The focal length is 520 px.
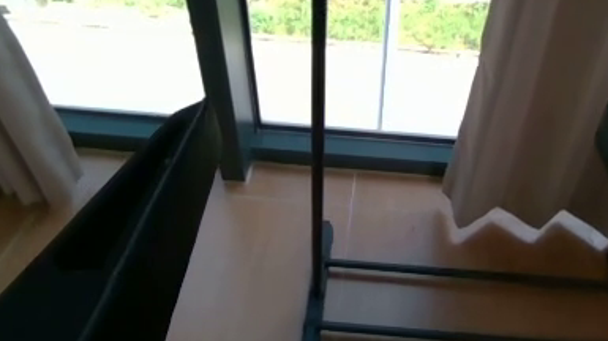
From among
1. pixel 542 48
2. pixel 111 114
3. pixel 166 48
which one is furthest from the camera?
pixel 111 114

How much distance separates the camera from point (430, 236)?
142.0 cm

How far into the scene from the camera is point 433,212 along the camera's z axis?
1.477 metres

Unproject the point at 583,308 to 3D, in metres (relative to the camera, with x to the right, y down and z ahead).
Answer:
(0.701, 0.349, 1.244)

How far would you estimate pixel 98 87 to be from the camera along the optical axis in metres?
1.578

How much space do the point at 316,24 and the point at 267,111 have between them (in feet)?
2.730

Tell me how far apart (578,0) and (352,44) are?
58.8 centimetres

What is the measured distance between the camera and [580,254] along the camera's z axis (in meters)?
1.349

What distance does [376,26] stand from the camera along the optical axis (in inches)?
50.59

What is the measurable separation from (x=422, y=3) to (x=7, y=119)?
0.999m

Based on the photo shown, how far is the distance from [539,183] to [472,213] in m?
0.184

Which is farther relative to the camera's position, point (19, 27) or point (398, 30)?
point (19, 27)

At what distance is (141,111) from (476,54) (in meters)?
0.990

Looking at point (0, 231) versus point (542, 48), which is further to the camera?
point (0, 231)

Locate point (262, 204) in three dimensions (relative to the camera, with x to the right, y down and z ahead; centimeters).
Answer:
(-11.3, 9.4, 152.8)

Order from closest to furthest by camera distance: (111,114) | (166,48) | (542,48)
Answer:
(542,48)
(166,48)
(111,114)

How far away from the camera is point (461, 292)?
1.298 m

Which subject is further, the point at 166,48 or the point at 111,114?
the point at 111,114

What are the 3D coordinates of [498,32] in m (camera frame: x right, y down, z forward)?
(0.379, -0.271, 0.960)

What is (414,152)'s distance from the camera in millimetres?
1529

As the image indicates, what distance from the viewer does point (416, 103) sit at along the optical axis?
1436mm

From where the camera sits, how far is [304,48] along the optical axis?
137.7cm

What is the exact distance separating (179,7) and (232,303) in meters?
0.748
